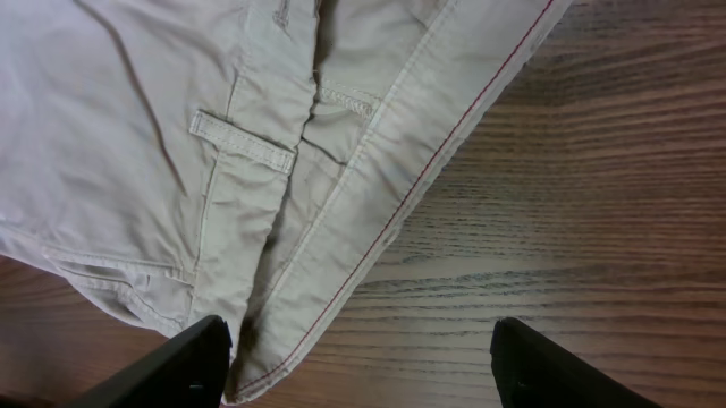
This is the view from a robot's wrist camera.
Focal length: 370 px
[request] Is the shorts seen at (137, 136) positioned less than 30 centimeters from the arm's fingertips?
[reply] yes
